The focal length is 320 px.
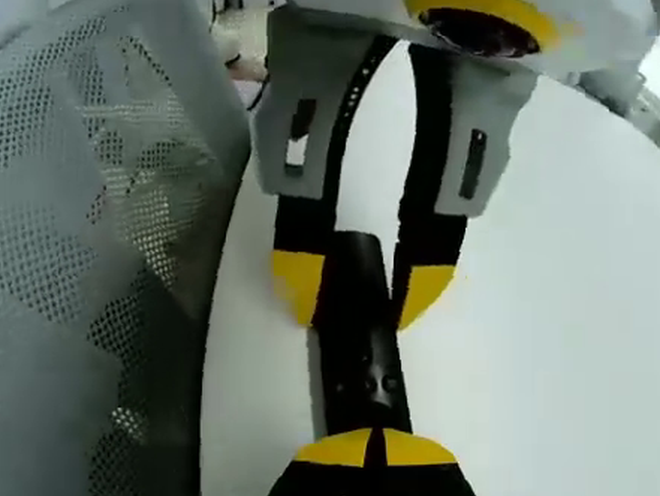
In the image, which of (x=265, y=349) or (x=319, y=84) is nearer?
(x=319, y=84)

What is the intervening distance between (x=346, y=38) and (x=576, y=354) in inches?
9.15

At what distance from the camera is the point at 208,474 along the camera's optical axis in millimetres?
113

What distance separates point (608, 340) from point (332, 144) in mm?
250

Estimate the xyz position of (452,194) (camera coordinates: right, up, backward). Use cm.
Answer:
(4.6, 2.1, -11.4)

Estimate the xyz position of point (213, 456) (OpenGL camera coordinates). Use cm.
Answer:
(-5.9, -9.5, -11.9)

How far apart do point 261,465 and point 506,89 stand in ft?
0.604

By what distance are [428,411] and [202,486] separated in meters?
0.121

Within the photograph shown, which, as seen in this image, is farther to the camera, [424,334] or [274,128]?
[424,334]

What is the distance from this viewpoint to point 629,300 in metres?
0.194

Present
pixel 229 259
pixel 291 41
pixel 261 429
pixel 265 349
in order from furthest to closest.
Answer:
pixel 229 259
pixel 265 349
pixel 261 429
pixel 291 41

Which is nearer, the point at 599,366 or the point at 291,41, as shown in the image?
the point at 291,41

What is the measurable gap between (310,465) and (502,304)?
6.34 inches

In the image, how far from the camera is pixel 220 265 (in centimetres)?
17.6

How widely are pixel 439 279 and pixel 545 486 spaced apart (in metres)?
0.146

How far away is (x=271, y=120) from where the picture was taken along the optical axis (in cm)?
9.9

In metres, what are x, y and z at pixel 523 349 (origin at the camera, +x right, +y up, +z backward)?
(0.120, -0.063, -0.164)

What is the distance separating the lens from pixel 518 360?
0.160 metres

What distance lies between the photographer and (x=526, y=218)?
0.753 feet

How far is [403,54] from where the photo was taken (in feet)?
1.298

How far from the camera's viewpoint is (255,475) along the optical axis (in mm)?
116

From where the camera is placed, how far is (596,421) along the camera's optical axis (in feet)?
0.436

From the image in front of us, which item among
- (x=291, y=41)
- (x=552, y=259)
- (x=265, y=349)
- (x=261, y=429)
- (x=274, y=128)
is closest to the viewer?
(x=291, y=41)
